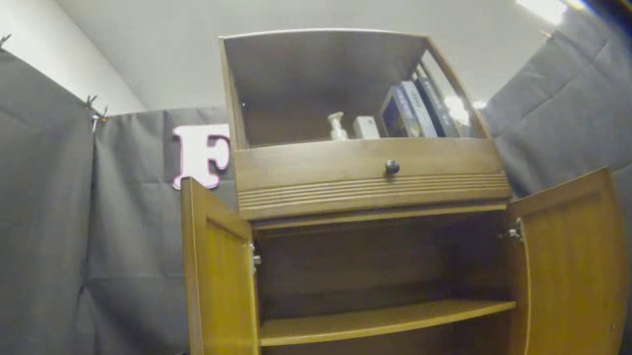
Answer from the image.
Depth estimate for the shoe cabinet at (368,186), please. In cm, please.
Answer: 18.5cm.
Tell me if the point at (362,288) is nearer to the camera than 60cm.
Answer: Yep.
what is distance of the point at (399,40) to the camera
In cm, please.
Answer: 27.7cm.
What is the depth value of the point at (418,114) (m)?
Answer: 0.252m.
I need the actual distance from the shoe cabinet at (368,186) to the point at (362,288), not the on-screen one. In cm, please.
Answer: 14.2cm.
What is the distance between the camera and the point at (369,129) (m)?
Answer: 0.278m.
